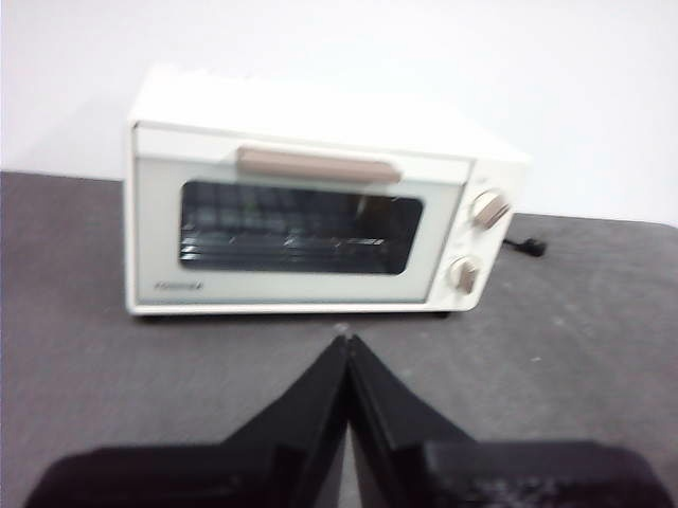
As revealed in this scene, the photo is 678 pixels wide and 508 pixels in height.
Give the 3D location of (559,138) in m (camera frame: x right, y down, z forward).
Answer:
(0.386, -0.212, 0.878)

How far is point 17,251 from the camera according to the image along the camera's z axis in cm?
53.0

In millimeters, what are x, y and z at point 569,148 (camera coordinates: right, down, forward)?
(411, -196, 896)

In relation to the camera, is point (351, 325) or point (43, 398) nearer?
point (43, 398)

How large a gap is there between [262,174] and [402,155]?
0.401 ft

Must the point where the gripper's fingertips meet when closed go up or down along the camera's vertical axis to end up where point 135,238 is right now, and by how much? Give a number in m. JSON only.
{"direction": "up", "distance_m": 0.043}

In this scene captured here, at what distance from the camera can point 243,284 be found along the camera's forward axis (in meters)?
0.453

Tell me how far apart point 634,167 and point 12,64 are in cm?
105.8

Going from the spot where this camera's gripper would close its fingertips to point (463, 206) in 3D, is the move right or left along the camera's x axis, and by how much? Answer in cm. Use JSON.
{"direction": "right", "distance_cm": 11.1}

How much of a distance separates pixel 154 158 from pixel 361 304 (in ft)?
0.806

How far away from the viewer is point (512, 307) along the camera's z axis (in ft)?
2.036

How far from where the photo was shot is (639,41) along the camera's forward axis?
2.672 feet

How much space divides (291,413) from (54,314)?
0.452 metres

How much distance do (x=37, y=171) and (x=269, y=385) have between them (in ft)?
1.748

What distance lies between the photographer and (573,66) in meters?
0.810

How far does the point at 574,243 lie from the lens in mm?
850

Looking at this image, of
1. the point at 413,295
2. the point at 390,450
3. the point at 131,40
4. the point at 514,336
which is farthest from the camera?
the point at 131,40

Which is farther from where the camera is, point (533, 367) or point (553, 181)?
point (553, 181)

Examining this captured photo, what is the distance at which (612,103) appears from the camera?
0.865 metres

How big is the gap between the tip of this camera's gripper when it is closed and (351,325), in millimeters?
404

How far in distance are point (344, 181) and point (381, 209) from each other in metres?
0.051

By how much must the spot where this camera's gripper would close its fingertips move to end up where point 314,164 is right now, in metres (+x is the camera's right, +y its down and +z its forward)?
(-0.027, -0.100, 0.254)

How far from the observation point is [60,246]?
553 mm

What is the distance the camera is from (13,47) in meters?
0.620

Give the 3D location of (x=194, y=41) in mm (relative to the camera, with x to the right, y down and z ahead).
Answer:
(-211, -293, 666)

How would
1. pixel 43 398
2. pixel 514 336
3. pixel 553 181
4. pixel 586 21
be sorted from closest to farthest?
pixel 43 398 < pixel 514 336 < pixel 586 21 < pixel 553 181

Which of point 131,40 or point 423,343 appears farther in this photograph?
point 131,40
